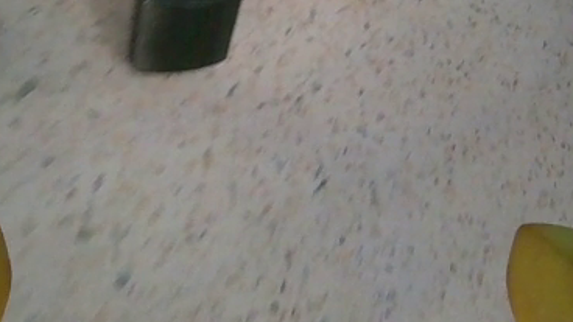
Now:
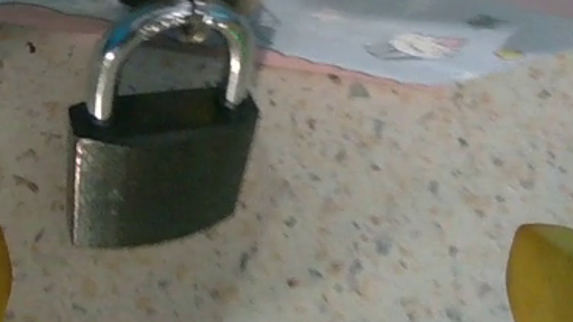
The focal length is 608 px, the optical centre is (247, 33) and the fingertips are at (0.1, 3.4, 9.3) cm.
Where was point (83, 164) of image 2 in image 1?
[145, 16]
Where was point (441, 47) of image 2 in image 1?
out of view
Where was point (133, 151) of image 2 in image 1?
[175, 8]
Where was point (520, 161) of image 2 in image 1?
[404, 39]
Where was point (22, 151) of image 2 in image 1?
[95, 21]
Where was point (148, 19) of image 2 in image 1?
out of view
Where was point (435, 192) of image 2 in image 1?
[349, 55]
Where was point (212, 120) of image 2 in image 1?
out of view
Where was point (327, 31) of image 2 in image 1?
out of view
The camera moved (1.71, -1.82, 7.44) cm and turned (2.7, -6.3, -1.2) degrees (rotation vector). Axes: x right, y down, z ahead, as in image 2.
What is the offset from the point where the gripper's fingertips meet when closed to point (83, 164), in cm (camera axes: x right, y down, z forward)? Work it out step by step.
Match in image 1: (145, 16)
Lens distortion: small
With the camera's turn undone = (145, 16) rotated by (-2.7, 6.3, 1.2) degrees = (213, 43)
Disparity in x = 213 − 83 = 130 px
Pixels from centre = 213 − 247 = -34 px
Depth = (focal length × move right − pixels from centre × move ahead) / disparity = (608 × 1.71 − (-34) × 7.44) / 130 = (1039.68 − (-252.96)) / 130 = 1292.64 / 130 = 9.9 cm
Right of the camera = (x − centre x) × depth / focal length = (83 − 247) × 9.9 / 608 = -2.7 cm
Down from the camera = (y − centre y) × depth / focal length = (164 − 33) × 9.9 / 608 = 2.1 cm
From the fingertips = (right, down, depth) − fingertips = (-2.7, 2.1, 9.9) − (0.1, 3.4, 9.3) = (-2.8, -1.3, 0.6) cm
Between the fingers? maybe
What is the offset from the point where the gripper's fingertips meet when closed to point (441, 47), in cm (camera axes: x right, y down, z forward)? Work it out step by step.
Match in image 1: out of view, so can't triangulate
Depth ≈ 11.6 cm
Right of the camera = (x − centre x) × depth / focal length = (441 − 247) × 11.6 / 608 = 3.7 cm
Down from the camera = (y − centre y) × depth / focal length = (47 − 33) × 11.6 / 608 = 0.3 cm
From the fingertips = (right, down, depth) − fingertips = (3.7, 0.3, 11.6) − (0.1, 3.4, 9.3) = (3.6, -3.1, 2.3) cm
Between the fingers? no
